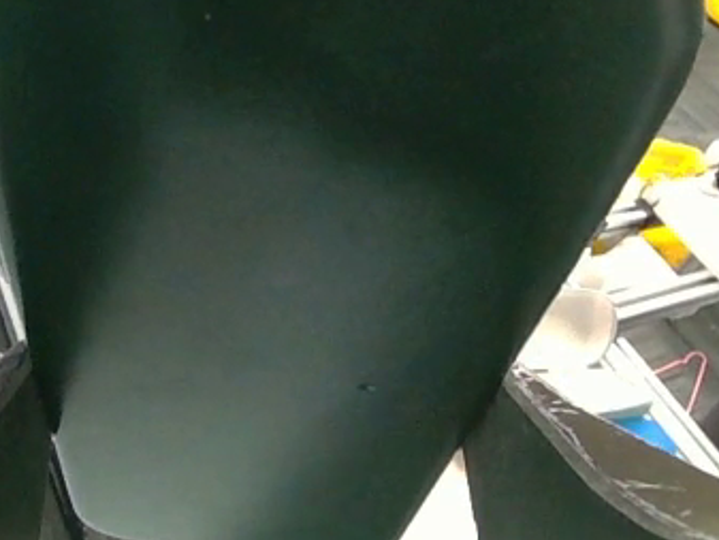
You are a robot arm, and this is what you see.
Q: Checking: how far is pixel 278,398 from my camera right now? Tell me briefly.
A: From the lens, pixel 278,398 is about 4.9 inches away.
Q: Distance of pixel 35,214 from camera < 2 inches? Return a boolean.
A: False
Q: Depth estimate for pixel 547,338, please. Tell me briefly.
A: Along the camera's viewing axis, pixel 547,338 is 32.3 inches out.
